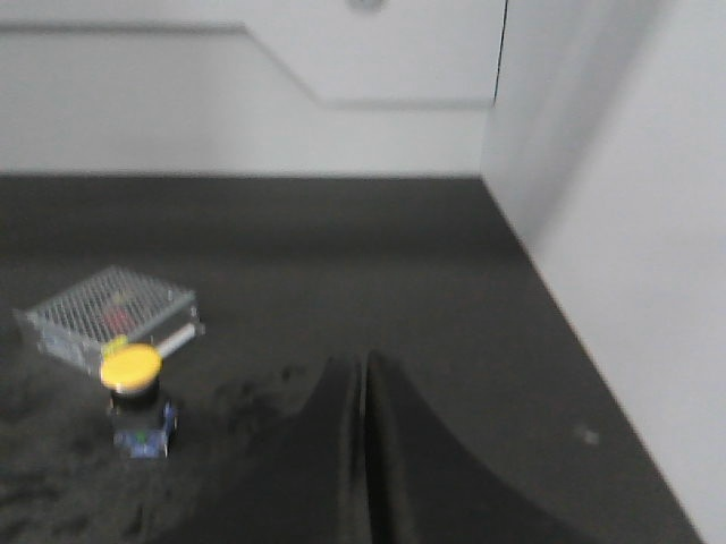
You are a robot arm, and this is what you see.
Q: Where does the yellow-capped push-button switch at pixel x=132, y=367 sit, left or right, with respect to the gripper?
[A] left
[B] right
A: A
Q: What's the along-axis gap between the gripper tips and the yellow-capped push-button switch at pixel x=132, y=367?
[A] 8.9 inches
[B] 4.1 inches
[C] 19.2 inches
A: A
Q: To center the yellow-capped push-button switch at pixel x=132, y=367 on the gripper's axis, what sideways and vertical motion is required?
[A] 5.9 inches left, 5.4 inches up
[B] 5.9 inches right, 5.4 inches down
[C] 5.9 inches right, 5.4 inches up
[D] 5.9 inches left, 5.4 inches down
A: D
